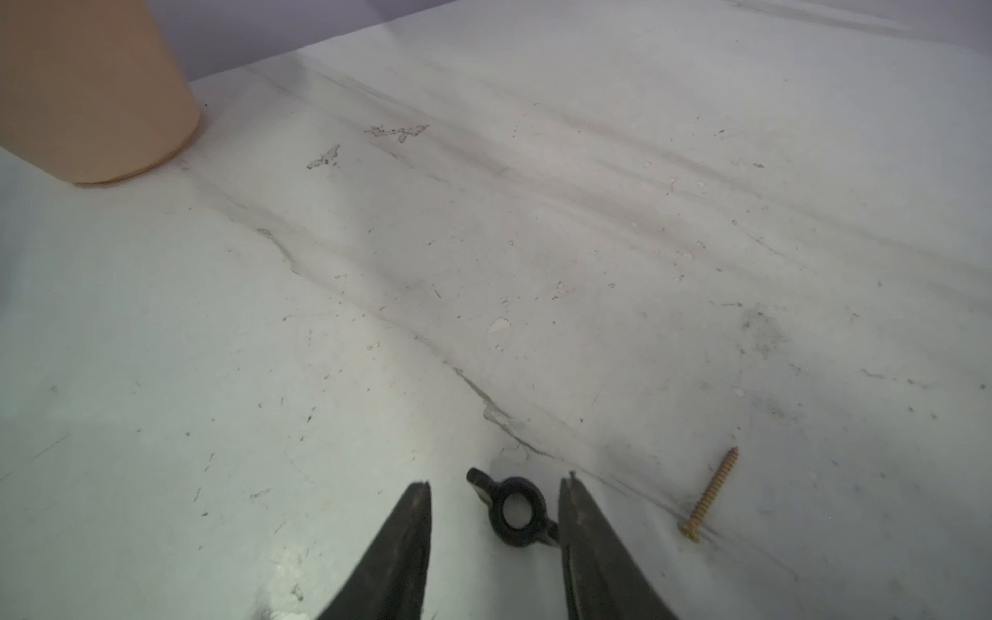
### To widen the gap between the small black wing nut at [515, 513] and the brass screw at [708, 497] by moving only the small black wing nut at [515, 513], should it be shoved right or left in the image?
left

### Measuring each object's horizontal distance from the right edge of the image, which is closer, the small black wing nut at [515, 513] or the brass screw at [708, 497]?
the brass screw

